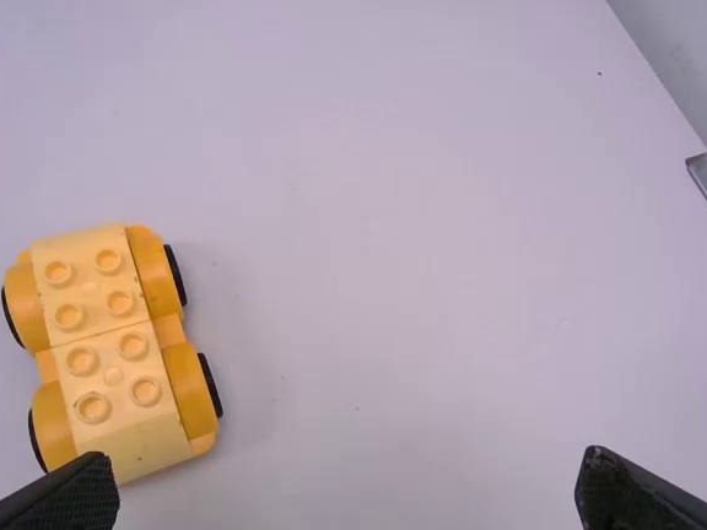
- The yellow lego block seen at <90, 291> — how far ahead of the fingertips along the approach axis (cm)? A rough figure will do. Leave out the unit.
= 8
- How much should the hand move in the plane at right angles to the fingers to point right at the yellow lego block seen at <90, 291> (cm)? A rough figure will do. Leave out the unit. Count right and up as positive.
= [-9, 0]
